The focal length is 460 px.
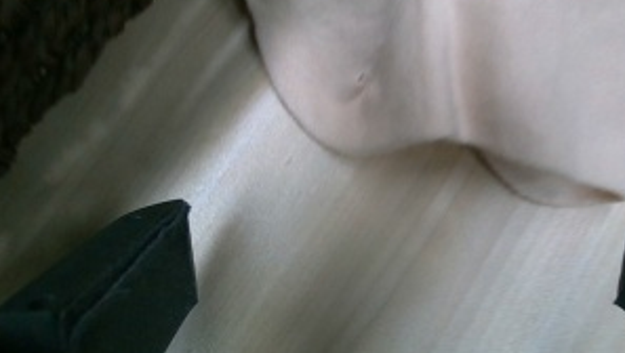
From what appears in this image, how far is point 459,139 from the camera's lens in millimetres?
107

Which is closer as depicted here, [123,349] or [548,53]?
[123,349]

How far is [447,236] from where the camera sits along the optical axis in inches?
5.03

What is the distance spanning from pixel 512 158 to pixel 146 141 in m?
0.093

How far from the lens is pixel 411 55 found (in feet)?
0.337

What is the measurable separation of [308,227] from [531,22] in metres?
0.075

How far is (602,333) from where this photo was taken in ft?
0.418

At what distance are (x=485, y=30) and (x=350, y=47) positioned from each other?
3.7 centimetres

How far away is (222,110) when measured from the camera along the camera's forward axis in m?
0.127

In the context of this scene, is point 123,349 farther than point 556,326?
No

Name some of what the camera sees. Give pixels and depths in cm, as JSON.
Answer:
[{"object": "beige cloth", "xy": [464, 51], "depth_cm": 10.1}]

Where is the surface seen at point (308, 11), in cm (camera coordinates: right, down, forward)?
(-0.1, -4.3, 12.1)

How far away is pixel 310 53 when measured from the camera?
0.126 m

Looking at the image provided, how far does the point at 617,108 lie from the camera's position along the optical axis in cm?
11.1

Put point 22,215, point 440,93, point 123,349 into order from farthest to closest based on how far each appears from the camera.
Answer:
point 22,215
point 440,93
point 123,349

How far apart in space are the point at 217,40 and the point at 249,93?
0.017 m

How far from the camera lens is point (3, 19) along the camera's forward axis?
0.094 m

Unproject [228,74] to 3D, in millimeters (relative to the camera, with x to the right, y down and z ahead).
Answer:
(-22, -28, 129)
